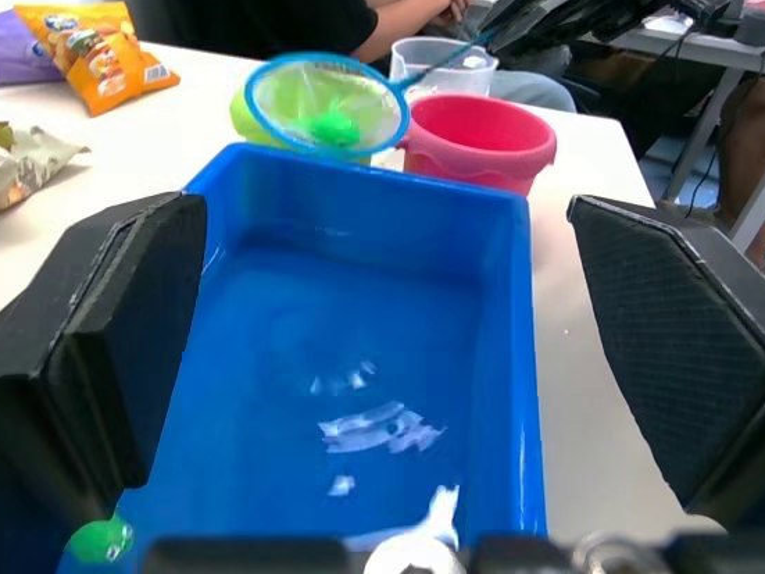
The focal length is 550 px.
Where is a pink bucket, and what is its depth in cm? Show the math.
Location: (447, 149)
Opposite edges: (410, 127), (554, 156)
Span in pixels = √((554 - 410)² + (156 - 127)²) = 147 px
True span ≈ 9.7 cm
Depth = focal length · true span / span in pixels = 550 · 9.7 / 147 = 36.3 cm
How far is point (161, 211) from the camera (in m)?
0.077
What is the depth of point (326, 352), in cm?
30.9
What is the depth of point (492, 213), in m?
0.328
